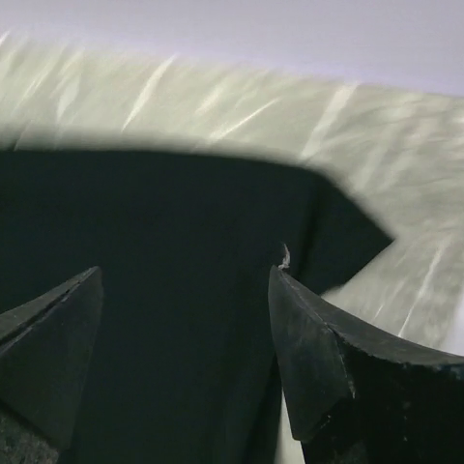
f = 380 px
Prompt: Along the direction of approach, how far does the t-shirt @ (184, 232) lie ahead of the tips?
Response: Around 11.2 cm to go.

